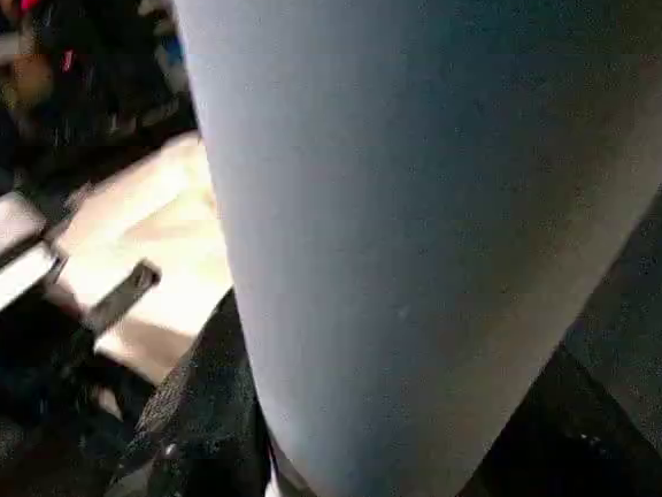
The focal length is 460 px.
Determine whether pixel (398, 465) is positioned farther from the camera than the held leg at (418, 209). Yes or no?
yes
